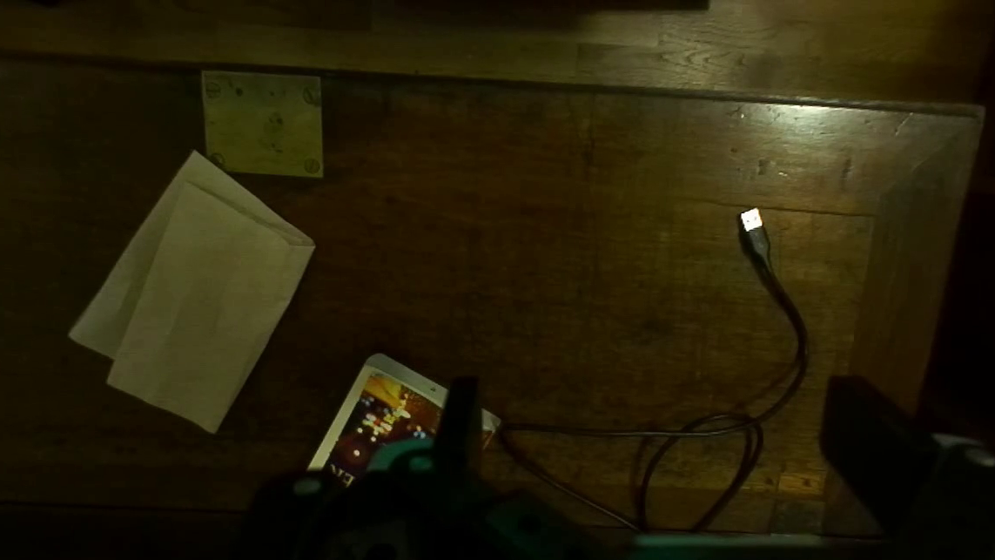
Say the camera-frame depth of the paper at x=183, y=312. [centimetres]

45.8 centimetres

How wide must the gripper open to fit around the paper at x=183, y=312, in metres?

0.115 metres

